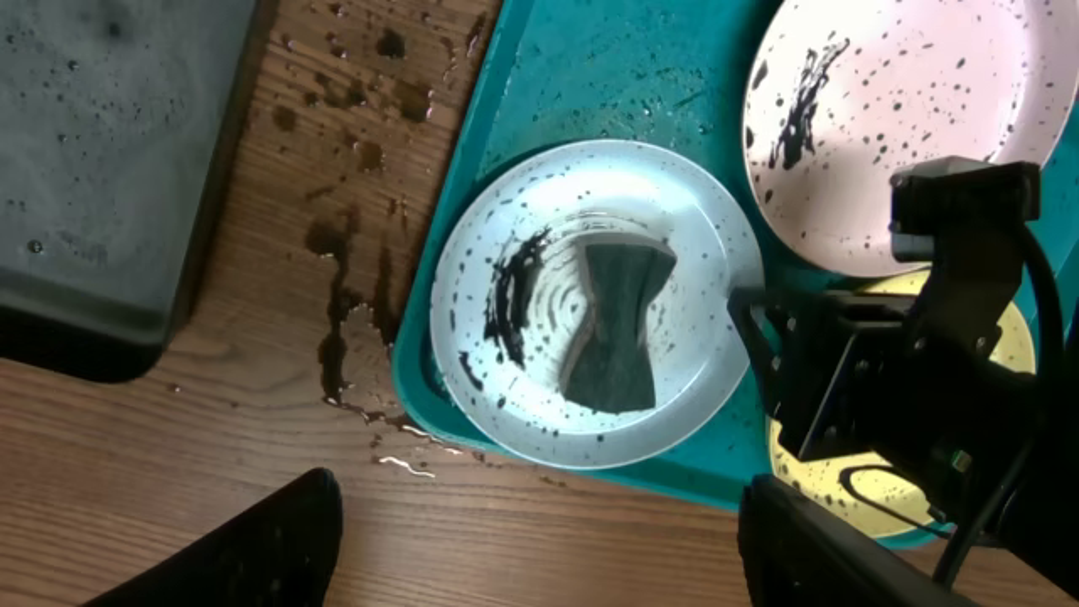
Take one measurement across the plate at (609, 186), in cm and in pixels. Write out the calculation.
Real size ≈ 18.4 cm
Opposite edges: (565, 468), (623, 142)
Size in pixels = √((623 - 565)² + (468 - 142)²) = 331 px
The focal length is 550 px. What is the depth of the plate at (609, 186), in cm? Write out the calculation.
Depth = focal length · real size / size in pixels = 550 · 18.4 / 331 = 30.6 cm
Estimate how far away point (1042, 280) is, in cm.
19.3
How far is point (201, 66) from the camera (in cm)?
25.2
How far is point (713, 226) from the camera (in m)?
0.303
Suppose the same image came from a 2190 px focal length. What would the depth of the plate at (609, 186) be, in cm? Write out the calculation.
Depth = focal length · real size / size in pixels = 2190 · 18.4 / 331 = 121.7 cm
